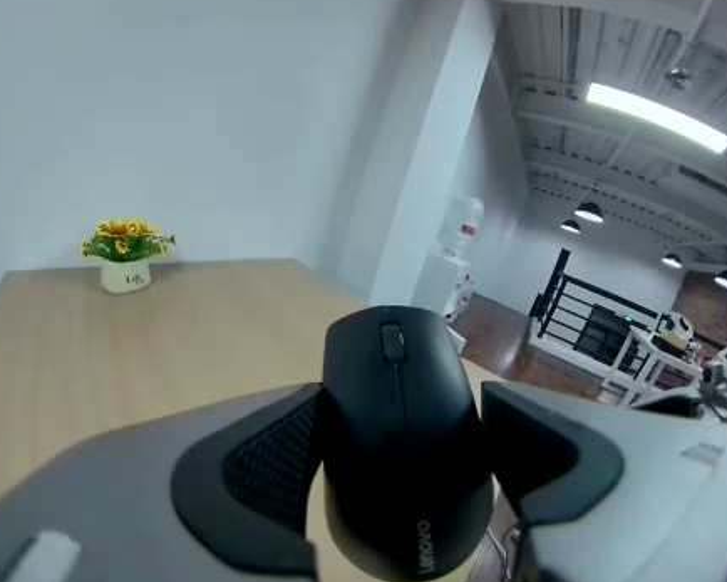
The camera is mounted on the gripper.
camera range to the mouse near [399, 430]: 10 cm
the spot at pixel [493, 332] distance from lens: 296 cm
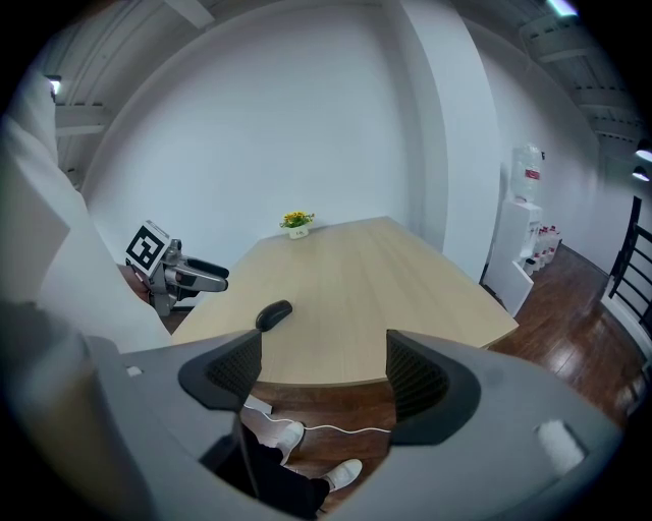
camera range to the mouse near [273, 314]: 38 cm
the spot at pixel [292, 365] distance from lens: 27 cm
